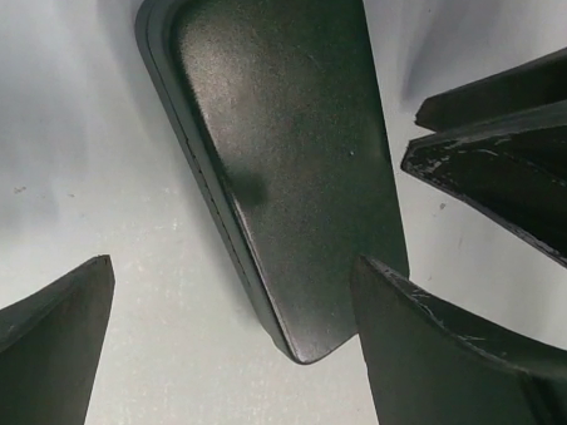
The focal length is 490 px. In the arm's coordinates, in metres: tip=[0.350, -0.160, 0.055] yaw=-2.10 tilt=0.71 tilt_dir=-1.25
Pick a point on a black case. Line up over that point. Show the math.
Black case: at (254, 43)
Where the gripper would land: (171, 208)
Offset right in the image ≈ 0.019 m
Offset up in the image ≈ 0.061 m
Image right, in the arm's axes = (cos(yaw), sin(yaw)) = (cos(-2.10), sin(-2.10)) = (-0.505, -0.863)
Image up, in the arm's axes = (-sin(yaw), cos(yaw)) = (0.863, -0.505)
Move = offset right · image right + offset up · image up = 0.019 · (-0.505, -0.863) + 0.061 · (0.863, -0.505) = (0.043, -0.047) m
New position = tip + move = (0.350, -0.160) + (0.043, -0.047) = (0.393, -0.207) m
Length of the move = √(0.043² + (-0.047)²) = 0.064 m
Already lined up (within 0.02 m)? 0.064 ≥ 0.02, so no
